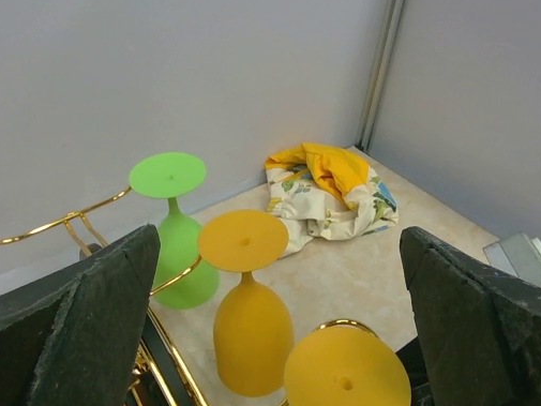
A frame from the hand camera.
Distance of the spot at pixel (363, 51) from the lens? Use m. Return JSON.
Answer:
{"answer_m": 0.864}
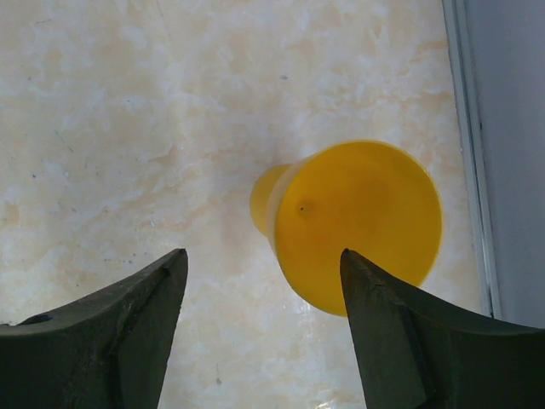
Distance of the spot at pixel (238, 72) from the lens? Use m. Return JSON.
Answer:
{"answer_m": 0.302}
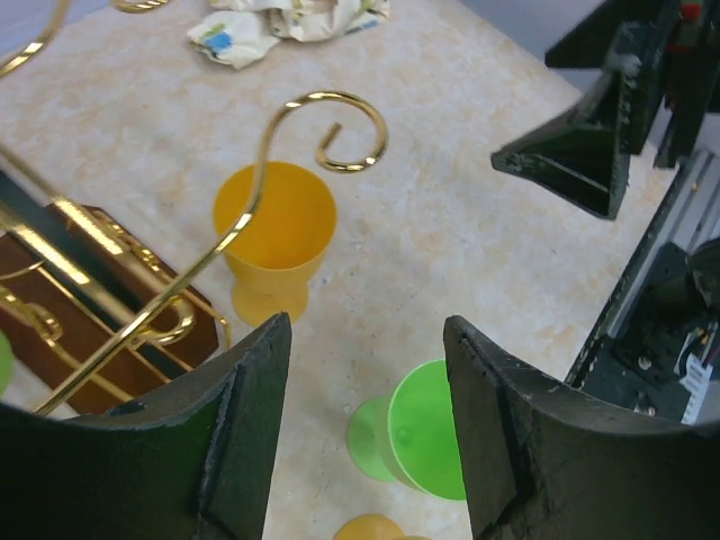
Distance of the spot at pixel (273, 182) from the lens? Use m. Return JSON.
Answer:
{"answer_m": 0.322}
